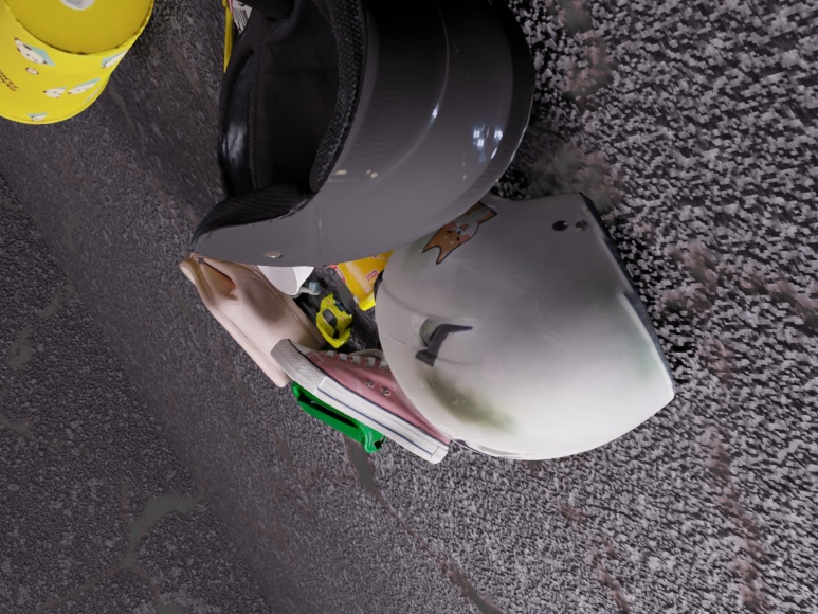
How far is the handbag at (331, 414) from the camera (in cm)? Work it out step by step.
Endpoints: (290, 388), (381, 447)
Actual size ≈ 14.3 cm
Size in pixels = sqrt((381 - 290)^2 + (447 - 388)^2) = 108 px
Focal length ≈ 970 px
Distance from the camera = focal length * actual size / size in pixels = 970 * 14.3 / 108 = 128.4 cm
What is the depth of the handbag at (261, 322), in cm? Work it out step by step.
Endpoints: (183, 260), (291, 380)
Actual size ≈ 22.5 cm
Size in pixels = sqrt((291 - 183)^2 + (380 - 260)^2) = 161 px
Distance from the camera = focal length * actual size / size in pixels = 970 * 22.5 / 161 = 135.6 cm
